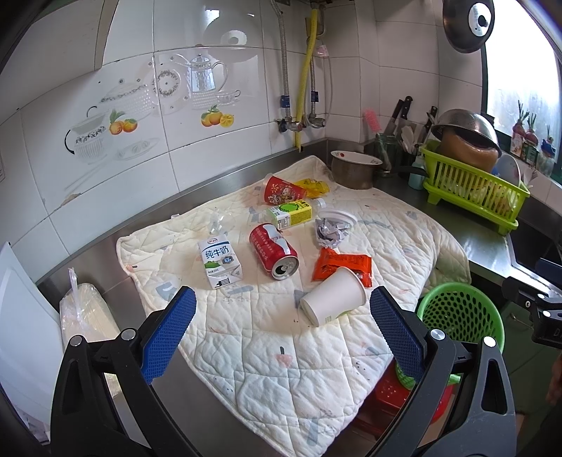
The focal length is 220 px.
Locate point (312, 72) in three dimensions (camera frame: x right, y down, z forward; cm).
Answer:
(10.3, -53.5, 60.9)

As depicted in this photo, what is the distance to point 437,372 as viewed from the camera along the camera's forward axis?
4.4 cm

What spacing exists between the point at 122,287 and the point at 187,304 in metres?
0.448

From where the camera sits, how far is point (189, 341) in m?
0.290

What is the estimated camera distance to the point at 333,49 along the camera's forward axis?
61.0 cm

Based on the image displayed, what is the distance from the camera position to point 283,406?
0.684 feet

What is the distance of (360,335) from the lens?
11.39 inches

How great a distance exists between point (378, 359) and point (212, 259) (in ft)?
1.096

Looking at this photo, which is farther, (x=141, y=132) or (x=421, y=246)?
(x=421, y=246)

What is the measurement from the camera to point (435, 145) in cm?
64.8

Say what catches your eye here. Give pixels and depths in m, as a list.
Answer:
- quilted cloth [245,333]: 0.307 m

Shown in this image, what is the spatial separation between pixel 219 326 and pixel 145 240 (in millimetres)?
258

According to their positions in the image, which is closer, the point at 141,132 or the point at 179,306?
the point at 179,306

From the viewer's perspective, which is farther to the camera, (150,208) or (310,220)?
(310,220)

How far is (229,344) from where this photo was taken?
289 mm

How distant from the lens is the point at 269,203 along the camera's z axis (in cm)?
61.3

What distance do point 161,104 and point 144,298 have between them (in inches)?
16.02

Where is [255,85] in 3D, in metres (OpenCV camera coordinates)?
(-0.079, -0.407, 0.525)
